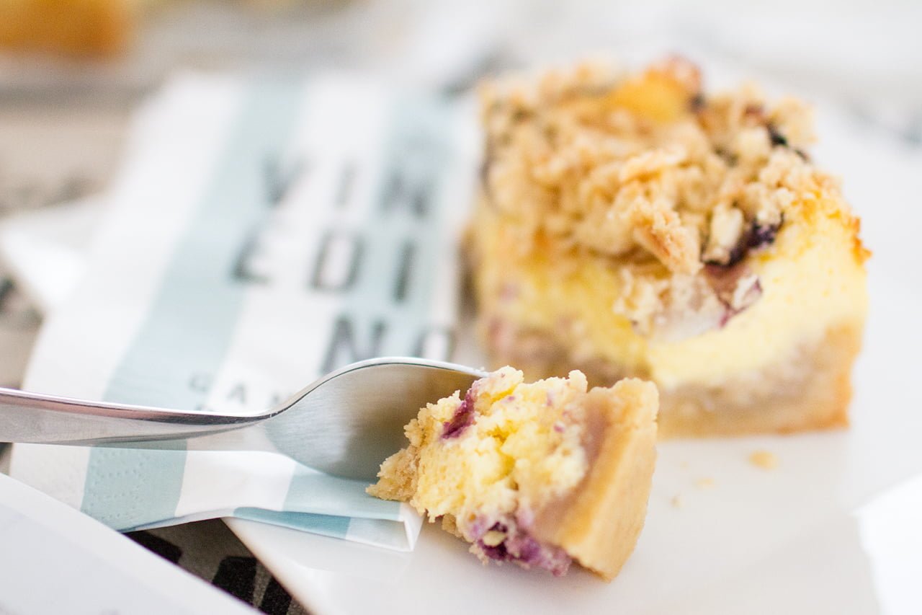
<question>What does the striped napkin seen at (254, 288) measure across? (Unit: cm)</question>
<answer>About 11.5 centimetres, judging by the image.</answer>
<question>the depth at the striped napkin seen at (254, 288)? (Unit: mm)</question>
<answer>I'd estimate 262 millimetres.</answer>
